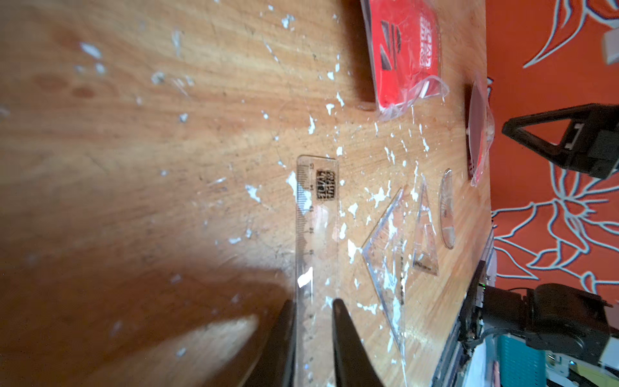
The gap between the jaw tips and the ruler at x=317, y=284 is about 1.7 centimeters.
